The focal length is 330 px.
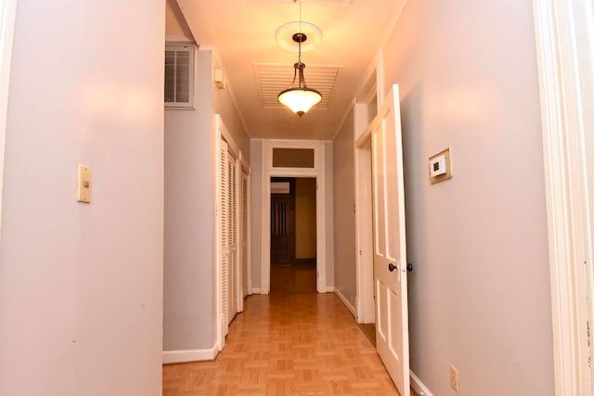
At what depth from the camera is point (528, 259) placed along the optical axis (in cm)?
112

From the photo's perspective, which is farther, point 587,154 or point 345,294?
point 345,294

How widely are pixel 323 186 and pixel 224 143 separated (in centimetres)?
267

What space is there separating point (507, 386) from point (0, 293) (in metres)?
1.63

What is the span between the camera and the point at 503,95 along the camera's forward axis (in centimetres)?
123

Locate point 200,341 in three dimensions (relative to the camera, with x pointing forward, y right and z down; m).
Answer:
(2.66, -0.78, 1.17)

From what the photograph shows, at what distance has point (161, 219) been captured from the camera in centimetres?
168

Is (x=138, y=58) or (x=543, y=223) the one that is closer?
(x=543, y=223)

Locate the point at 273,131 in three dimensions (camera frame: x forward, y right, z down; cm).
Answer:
(524, -38, -107)

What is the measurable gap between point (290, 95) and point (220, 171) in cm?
102

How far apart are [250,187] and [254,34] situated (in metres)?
3.11

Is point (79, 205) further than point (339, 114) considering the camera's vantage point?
No

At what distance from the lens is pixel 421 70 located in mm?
2002

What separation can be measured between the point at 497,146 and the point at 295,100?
1.59 metres

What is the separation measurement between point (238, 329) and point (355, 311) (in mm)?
1351

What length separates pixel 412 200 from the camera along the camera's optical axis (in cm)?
222

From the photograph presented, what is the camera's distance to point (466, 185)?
4.99 feet

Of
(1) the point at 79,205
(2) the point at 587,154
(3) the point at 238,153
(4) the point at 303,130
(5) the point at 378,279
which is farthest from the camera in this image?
(4) the point at 303,130

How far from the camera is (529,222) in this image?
1.11 m

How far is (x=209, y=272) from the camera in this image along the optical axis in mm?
2707

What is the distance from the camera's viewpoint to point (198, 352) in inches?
104

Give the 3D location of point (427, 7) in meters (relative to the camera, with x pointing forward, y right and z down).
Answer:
(1.89, 0.75, -1.10)

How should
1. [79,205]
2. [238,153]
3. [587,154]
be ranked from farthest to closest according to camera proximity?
[238,153], [79,205], [587,154]
